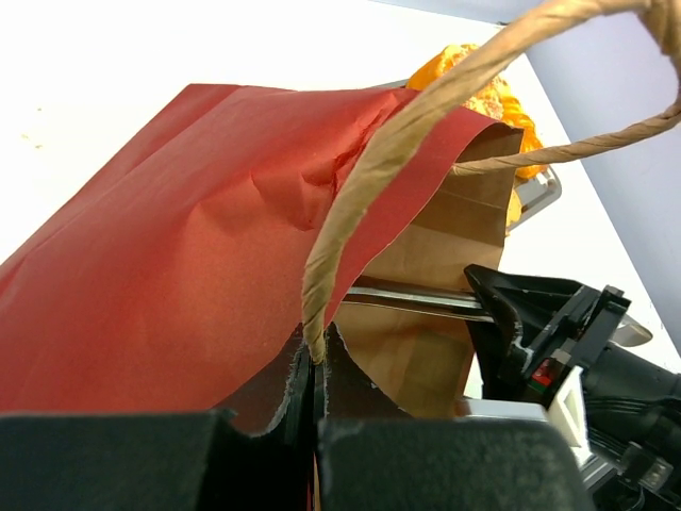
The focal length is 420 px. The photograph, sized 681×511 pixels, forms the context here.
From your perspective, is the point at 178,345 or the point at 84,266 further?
the point at 84,266

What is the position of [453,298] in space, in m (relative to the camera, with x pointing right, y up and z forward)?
(0.072, -0.027, 0.280)

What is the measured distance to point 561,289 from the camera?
0.258 m

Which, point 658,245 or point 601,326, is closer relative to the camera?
point 601,326

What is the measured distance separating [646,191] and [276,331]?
77.3 cm

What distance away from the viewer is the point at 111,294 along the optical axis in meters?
0.183

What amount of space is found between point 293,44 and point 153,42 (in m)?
0.168

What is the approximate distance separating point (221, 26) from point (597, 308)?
19.02 inches

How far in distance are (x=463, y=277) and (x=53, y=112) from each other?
37.4 cm

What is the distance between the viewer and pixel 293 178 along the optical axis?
0.191 m

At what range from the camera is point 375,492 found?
3.0cm

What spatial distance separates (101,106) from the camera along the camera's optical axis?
379mm

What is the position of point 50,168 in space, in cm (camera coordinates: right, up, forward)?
(-24.7, 7.5, 34.1)

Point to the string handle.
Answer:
(426,101)

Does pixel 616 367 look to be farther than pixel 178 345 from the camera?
Yes

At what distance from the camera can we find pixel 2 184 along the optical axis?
0.322 m

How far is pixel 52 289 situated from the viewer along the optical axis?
194 millimetres

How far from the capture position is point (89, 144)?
36.3cm

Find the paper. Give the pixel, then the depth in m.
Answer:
(192, 245), 0.186 m
